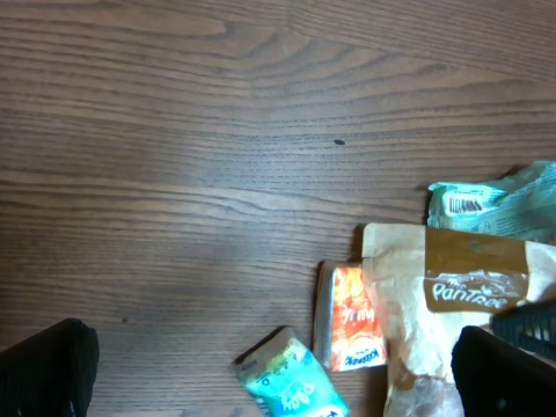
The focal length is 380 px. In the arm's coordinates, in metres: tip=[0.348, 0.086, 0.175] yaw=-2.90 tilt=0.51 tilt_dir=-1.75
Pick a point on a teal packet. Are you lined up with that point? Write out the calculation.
Teal packet: at (283, 375)
Spot straight below the gripper: (213, 258)
Error right in the image ≈ 0.044 m
Error up in the image ≈ -0.076 m
Image right, in the arm's axes = (cos(yaw), sin(yaw)) = (cos(-2.90), sin(-2.90)) = (-0.971, -0.239)
Image up, in the arm's axes = (-sin(yaw), cos(yaw)) = (0.239, -0.971)
Move = error right × image right + error up × image up = 0.044 × (-0.971, -0.239) + (-0.076) × (0.239, -0.971) = (-0.061, 0.063) m
Goal = tip + move = (0.348, 0.086) + (-0.061, 0.063) = (0.287, 0.149) m
Length of the move = √((-0.061)² + 0.063²) = 0.088 m
Lined up (within 0.02 m)? 0.088 ≥ 0.02, so no
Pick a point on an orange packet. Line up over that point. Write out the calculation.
Orange packet: at (349, 337)
Spot straight below the gripper: (213, 258)
Error right in the image ≈ 0.096 m
Error up in the image ≈ -0.057 m
Image right, in the arm's axes = (cos(yaw), sin(yaw)) = (cos(-2.90), sin(-2.90)) = (-0.971, -0.239)
Image up, in the arm's axes = (-sin(yaw), cos(yaw)) = (0.239, -0.971)
Move = error right × image right + error up × image up = 0.096 × (-0.971, -0.239) + (-0.057) × (0.239, -0.971) = (-0.107, 0.032) m
Goal = tip + move = (0.348, 0.086) + (-0.107, 0.032) = (0.241, 0.118) m
Length of the move = √((-0.107)² + 0.032²) = 0.112 m
Lined up before moving (within 0.02 m)? 0.112 ≥ 0.02, so no
